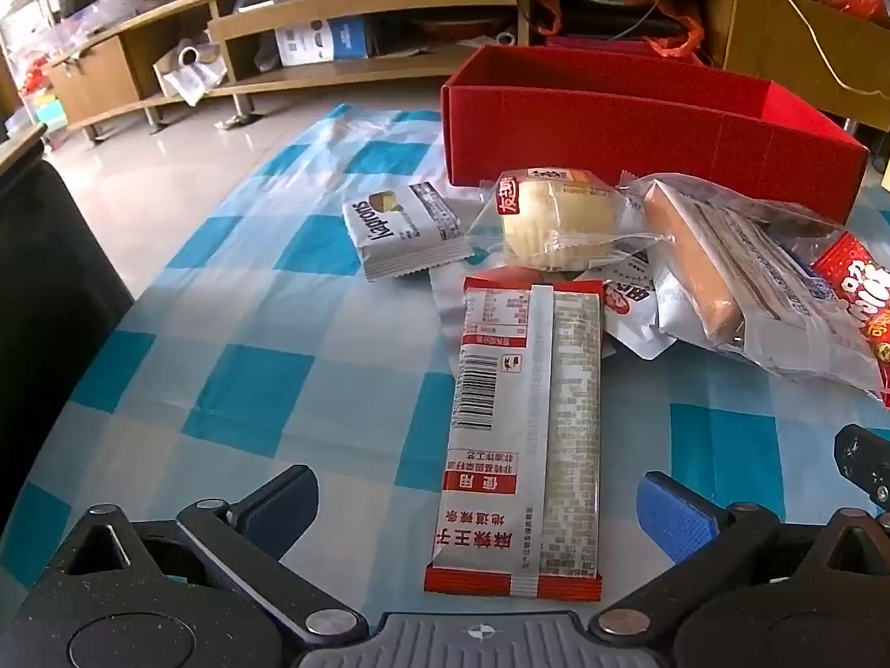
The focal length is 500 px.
If this photo were flipped left to right, would the round bun appear to the right or left of the white packet at x=406, y=228? Return JSON. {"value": "left"}
Which way should the low wooden TV stand at x=756, y=36 be pushed to move it toward the middle of the photo, left or right? Return JSON. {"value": "left"}
To pass between the round bun and the white packet at x=406, y=228 without going around either, which side of the white packet at x=406, y=228 should the fingers skim past, right or left? Return JSON. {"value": "right"}
